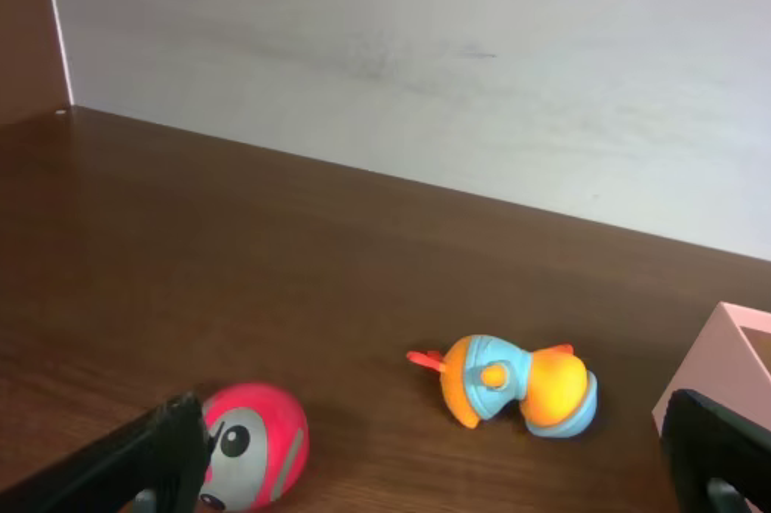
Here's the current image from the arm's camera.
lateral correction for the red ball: left
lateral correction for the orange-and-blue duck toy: right
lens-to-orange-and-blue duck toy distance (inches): 11.1
